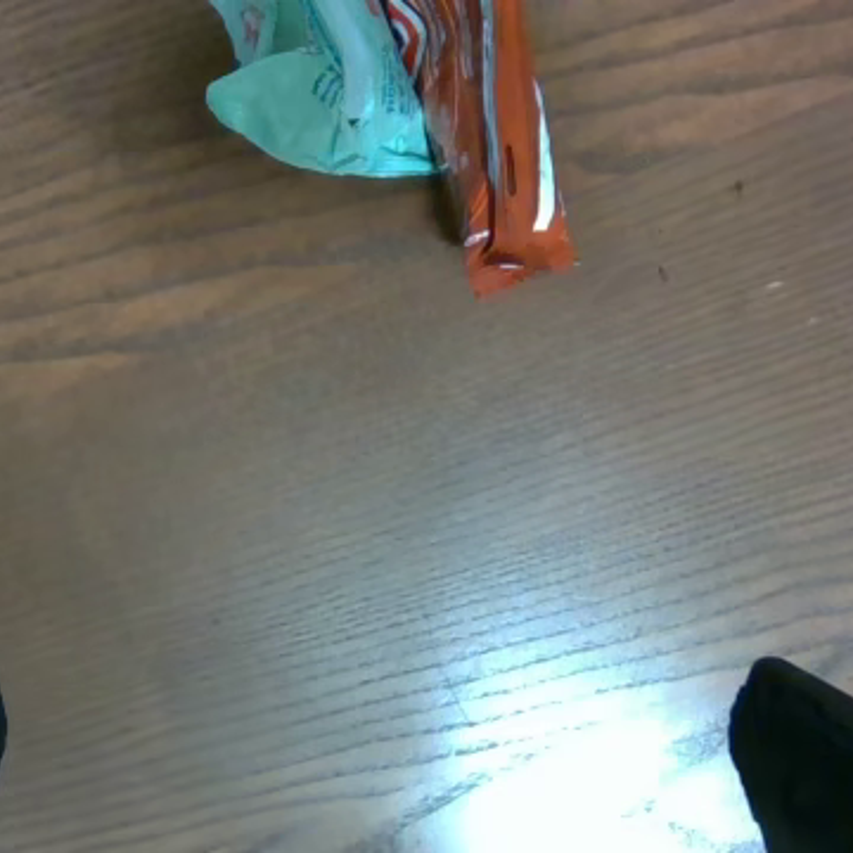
Q: Should you shift left or right to be lined up with the orange bar wrapper?
A: right
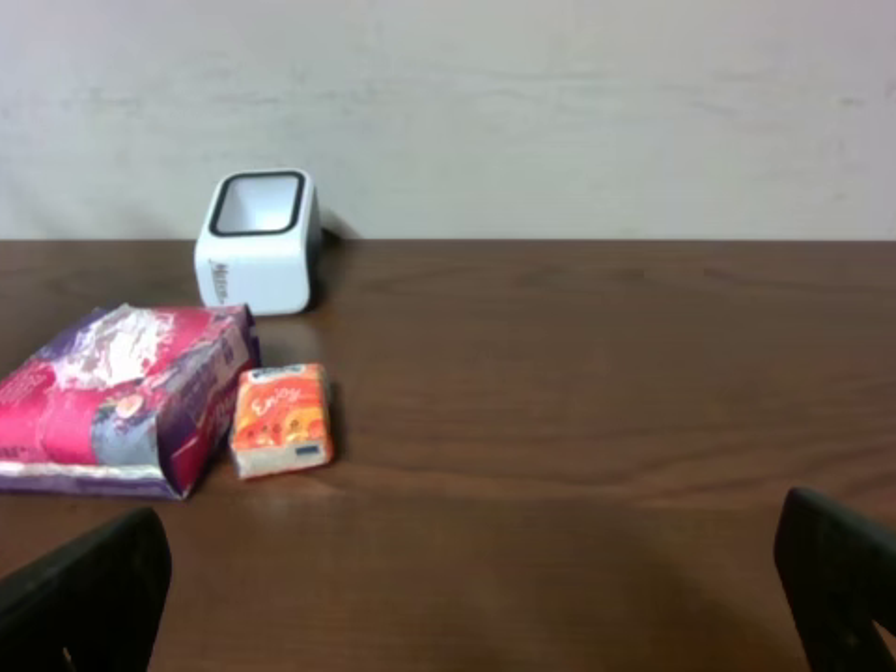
Q: Should you shift left or right to be lined up with the box at <101, 420>?
A: left
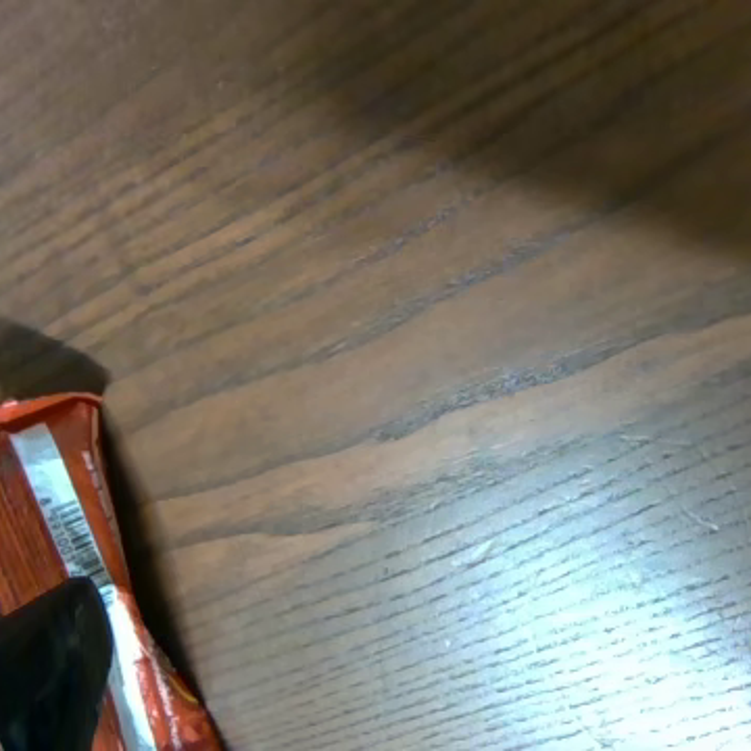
Q: Should you shift left or right to be lined up with the orange-brown snack packet?
A: left
